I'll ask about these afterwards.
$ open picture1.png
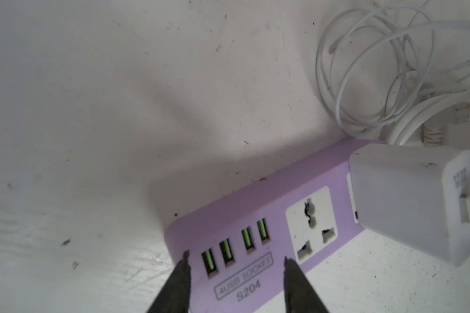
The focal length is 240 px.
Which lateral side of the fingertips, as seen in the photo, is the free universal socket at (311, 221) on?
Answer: right
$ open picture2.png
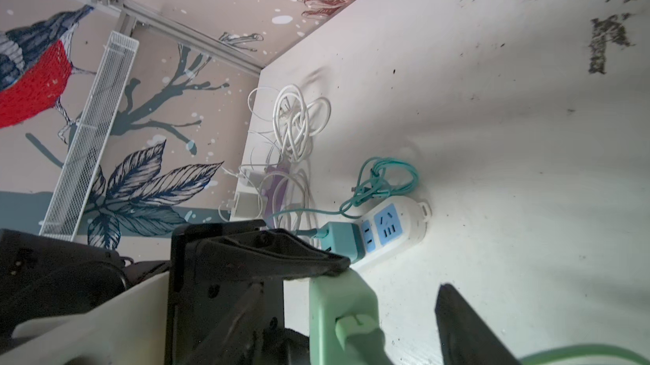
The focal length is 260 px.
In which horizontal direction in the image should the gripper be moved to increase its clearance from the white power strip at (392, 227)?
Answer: left
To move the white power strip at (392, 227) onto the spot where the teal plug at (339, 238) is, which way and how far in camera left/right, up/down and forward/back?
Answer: left 60 mm; down 14 mm; forward 10 mm
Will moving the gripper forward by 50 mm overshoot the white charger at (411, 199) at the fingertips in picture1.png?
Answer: yes
